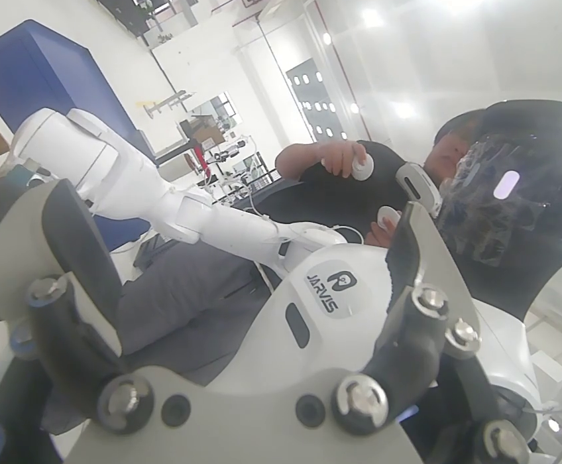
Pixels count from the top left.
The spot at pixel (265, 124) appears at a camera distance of 6.58 meters.
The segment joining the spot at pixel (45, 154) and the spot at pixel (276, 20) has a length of 7.19 meters.
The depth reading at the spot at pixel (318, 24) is 6.10 meters.
